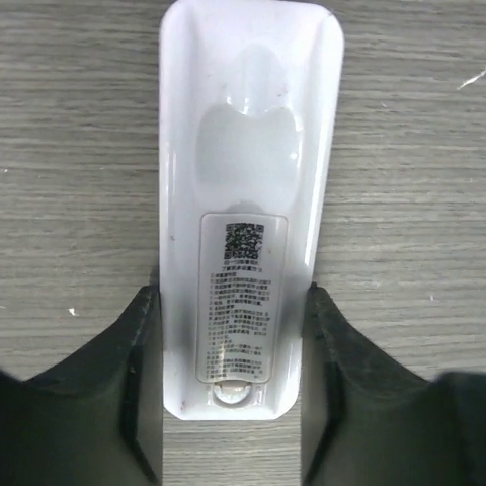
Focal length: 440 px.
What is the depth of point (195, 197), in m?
0.121
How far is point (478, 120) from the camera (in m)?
0.139
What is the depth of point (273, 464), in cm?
18.2
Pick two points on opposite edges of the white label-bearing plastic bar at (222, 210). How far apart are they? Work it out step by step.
Real span ≈ 4.6 cm
Opposite edges: (160, 210), (320, 210)
Span in pixels = 320 - 160 = 160 px
